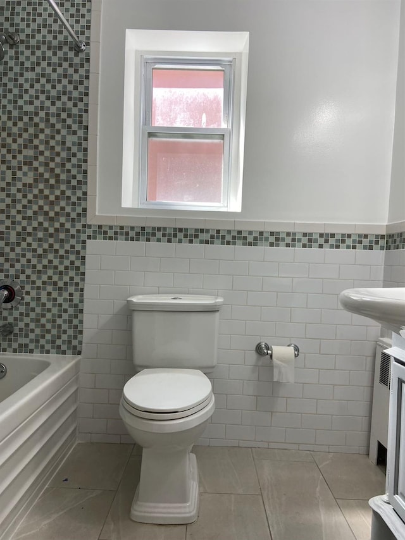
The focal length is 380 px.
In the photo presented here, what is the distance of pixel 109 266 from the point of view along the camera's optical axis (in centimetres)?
213

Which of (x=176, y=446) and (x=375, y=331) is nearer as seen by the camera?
(x=176, y=446)

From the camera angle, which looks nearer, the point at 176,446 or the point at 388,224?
the point at 176,446

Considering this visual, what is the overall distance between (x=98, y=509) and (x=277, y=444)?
1.02m

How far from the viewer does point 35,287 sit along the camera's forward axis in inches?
84.0

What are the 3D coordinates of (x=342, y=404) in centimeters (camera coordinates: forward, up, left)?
(213, -75, -78)

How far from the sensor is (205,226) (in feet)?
6.95

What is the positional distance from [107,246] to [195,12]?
4.46ft

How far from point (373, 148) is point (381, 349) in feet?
3.59

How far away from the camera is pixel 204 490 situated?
68.7 inches

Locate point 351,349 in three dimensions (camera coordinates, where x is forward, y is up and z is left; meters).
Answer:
(2.13, -0.44, -0.83)

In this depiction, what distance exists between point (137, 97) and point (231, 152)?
2.16 ft

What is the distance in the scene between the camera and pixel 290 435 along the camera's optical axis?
7.03ft

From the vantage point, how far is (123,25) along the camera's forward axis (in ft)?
6.84

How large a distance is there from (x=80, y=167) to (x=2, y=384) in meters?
1.24

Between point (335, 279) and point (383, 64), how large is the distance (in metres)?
1.19

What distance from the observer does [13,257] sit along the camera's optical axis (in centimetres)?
213

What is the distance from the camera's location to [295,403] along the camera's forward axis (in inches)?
84.2

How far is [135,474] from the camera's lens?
185 centimetres

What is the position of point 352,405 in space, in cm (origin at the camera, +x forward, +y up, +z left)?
(213, -76, -84)
